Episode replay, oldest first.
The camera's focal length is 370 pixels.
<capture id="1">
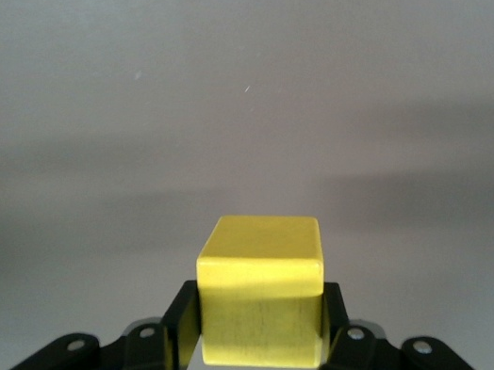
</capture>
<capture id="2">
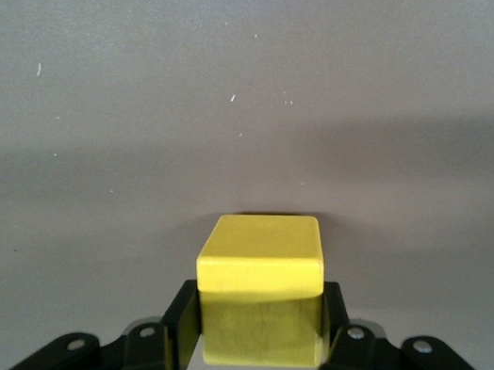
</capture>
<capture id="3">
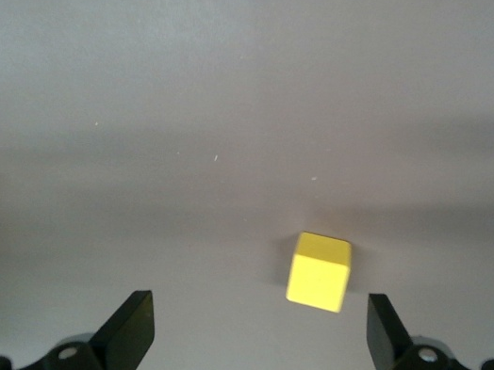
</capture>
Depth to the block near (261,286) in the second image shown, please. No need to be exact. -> Approximately 6 inches.
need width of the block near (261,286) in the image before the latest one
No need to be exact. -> It's about 2 inches across.
